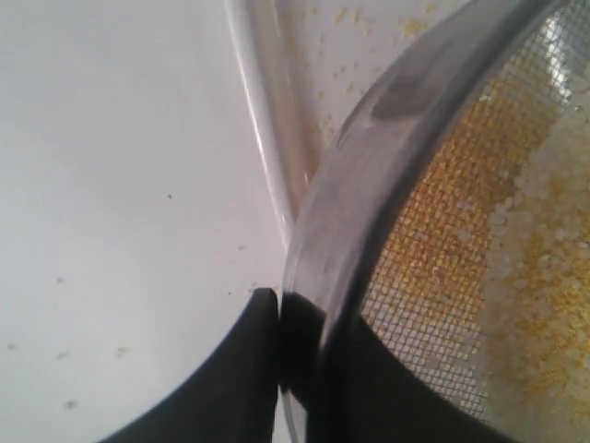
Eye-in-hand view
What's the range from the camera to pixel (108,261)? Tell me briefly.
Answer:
The depth of pixel (108,261) is 17.6 cm.
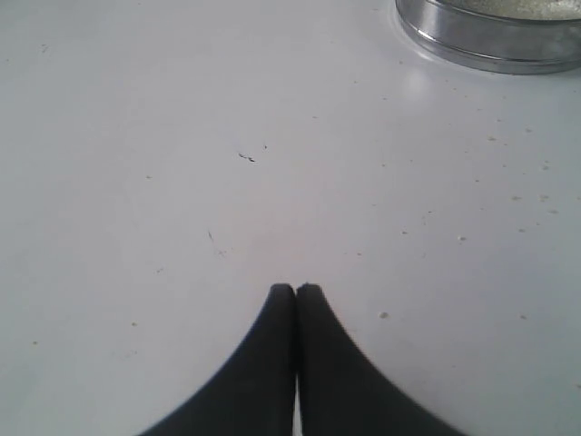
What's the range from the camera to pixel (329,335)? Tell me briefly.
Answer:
The depth of pixel (329,335) is 8.8 cm.
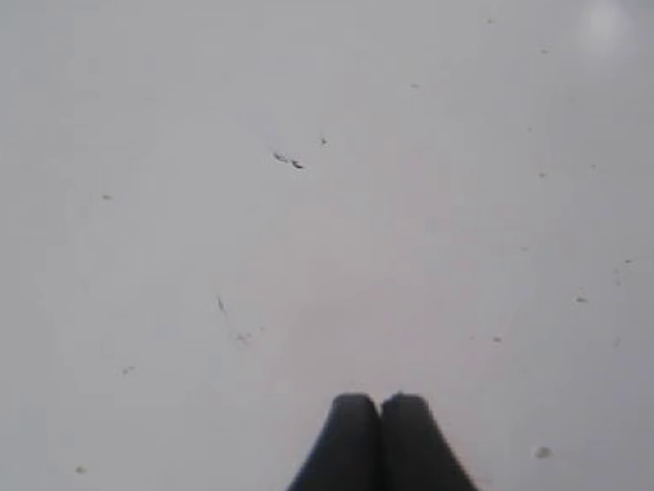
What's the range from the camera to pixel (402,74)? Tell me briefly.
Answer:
The depth of pixel (402,74) is 34.8 cm.
